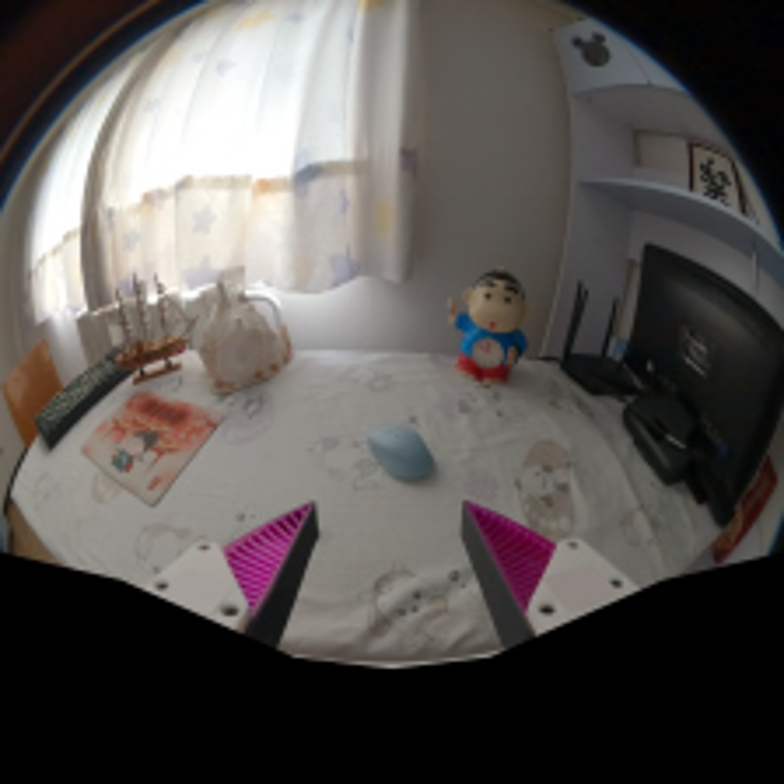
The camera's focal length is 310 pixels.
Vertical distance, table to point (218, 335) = 100 mm
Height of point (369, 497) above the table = 0 mm
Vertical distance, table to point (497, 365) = 42 mm
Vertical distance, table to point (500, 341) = 94 mm
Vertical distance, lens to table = 300 mm
